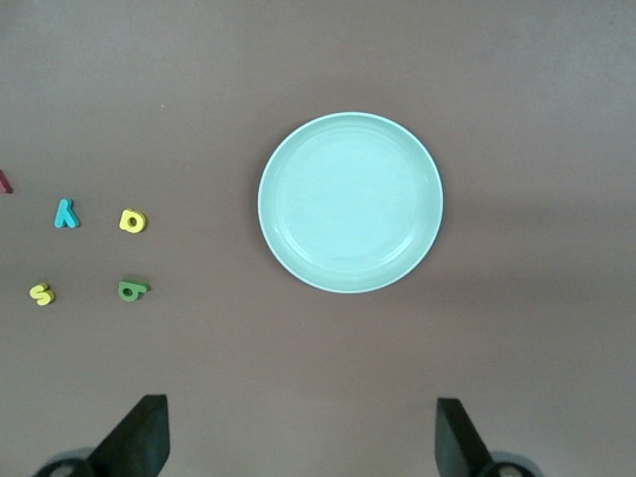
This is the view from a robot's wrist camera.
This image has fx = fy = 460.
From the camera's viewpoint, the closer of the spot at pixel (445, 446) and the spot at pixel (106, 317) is the spot at pixel (445, 446).
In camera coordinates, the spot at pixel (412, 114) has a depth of 19.1 inches.
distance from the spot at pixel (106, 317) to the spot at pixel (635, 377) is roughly 26.6 inches
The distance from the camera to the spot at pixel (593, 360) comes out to 22.2 inches.
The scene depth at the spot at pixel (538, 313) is 21.5 inches.
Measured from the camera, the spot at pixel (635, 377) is 22.4 inches away.
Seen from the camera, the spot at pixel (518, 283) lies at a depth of 21.1 inches.
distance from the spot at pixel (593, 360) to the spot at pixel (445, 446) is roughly 21.3 inches
